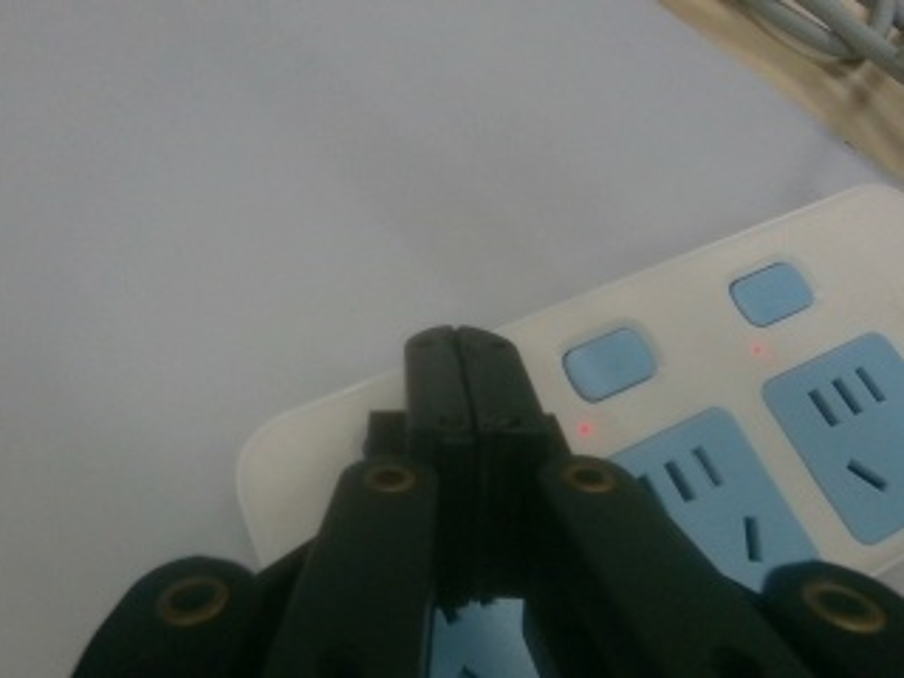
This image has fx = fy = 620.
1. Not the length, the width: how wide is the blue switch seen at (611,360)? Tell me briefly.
Just about 1.1 centimetres.
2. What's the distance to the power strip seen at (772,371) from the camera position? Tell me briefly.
Maybe 12.4 centimetres.
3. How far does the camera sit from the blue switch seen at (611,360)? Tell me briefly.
Estimated at 12.1 centimetres.
